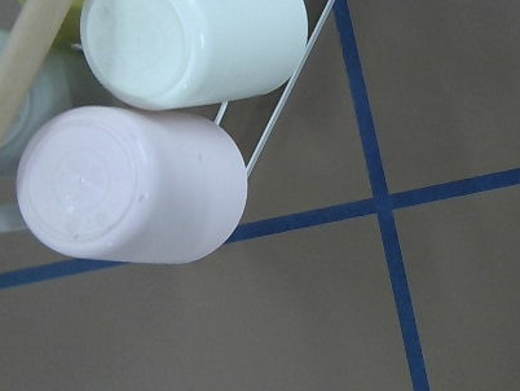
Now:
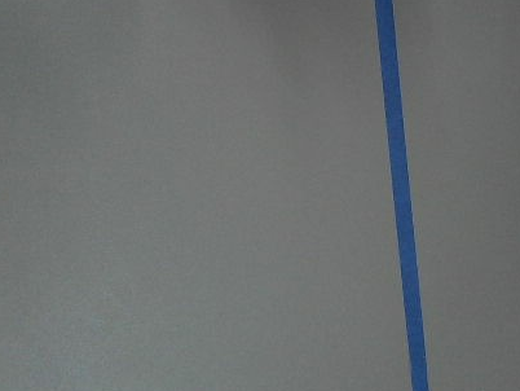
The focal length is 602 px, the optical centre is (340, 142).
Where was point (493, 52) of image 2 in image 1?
[500, 300]
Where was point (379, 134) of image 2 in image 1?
[404, 385]
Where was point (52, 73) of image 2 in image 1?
[105, 355]
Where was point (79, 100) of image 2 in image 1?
[130, 378]
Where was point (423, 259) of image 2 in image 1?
out of view
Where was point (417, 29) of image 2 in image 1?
[428, 286]
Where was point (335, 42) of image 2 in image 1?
[355, 304]
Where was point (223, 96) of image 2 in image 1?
[258, 363]
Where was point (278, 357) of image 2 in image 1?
out of view
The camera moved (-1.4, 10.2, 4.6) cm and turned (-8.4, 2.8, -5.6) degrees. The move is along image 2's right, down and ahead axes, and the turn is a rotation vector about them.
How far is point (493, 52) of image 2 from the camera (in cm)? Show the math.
Same point in image 1: (500, 300)
Lens distortion: small
Corrected for the turn = (500, 300) rotated by (8.4, -2.8, 5.6) degrees = (454, 220)
Parallax in y = 220 - 52 = 168 px
Pixels from centre = 220 - 142 = 78 px
Depth = (focal length * move down - pixels from centre * move ahead) / parallax = (602 * 10.2 - 78 * 4.6) / 168 = (6140.4 - 358.8) / 168 = 5781.6 / 168 = 34.4 cm
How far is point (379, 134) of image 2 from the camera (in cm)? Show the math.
Same point in image 1: (404, 385)
Lens distortion: small
Corrected for the turn = (404, 385) rotated by (8.4, -2.8, 5.6) degrees = (353, 290)
Parallax in y = 290 - 134 = 156 px
Pixels from centre = 290 - 142 = 148 px
Depth = (focal length * move down - pixels from centre * move ahead) / parallax = (602 * 10.2 - 148 * 4.6) / 156 = (6140.4 - 680.8) / 156 = 5459.6 / 156 = 35.0 cm
